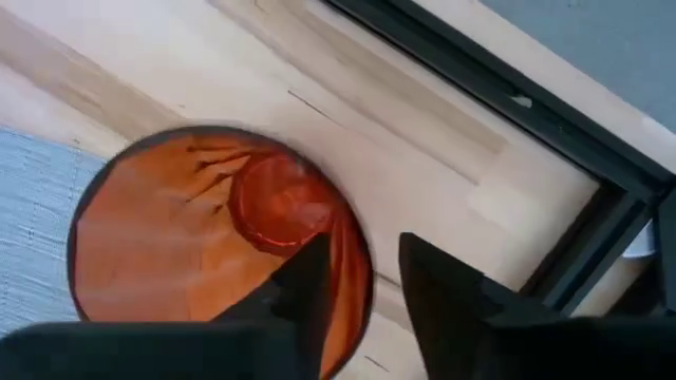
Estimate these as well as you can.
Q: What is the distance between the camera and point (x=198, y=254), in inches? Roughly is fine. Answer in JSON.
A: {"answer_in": 8}
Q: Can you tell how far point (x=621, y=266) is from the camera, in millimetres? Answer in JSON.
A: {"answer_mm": 211}
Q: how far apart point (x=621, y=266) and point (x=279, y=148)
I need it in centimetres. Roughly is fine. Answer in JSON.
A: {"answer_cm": 22}
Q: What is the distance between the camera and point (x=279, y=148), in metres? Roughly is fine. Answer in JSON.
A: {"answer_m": 0.20}
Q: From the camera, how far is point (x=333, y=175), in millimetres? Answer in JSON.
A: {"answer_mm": 207}
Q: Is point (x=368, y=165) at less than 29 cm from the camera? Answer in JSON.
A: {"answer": true}
